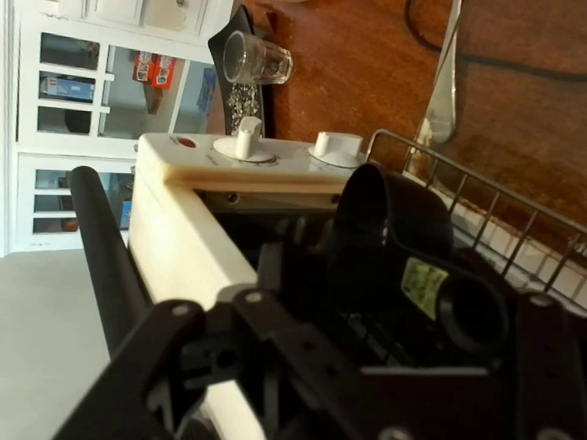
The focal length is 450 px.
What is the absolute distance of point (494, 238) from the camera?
30.1 cm

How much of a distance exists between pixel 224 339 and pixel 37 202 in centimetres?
188.4

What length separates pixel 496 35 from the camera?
299 mm

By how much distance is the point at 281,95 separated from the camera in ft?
1.656

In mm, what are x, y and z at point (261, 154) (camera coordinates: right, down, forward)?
(-20, -40, 274)

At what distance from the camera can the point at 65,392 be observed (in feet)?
4.598

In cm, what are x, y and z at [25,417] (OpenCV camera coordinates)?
(-78.5, 58.1, 129.5)

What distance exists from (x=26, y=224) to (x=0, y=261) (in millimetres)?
173

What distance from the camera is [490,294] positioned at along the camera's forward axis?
0.437 ft

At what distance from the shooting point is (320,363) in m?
0.089

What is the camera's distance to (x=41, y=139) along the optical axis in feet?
5.107

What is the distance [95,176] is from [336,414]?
33.5cm

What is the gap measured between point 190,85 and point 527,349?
191.9 centimetres

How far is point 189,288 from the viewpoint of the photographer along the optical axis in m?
0.199

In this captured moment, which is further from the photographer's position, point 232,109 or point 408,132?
point 232,109

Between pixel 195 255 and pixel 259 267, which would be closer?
pixel 259 267

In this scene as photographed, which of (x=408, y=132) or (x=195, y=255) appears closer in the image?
(x=195, y=255)
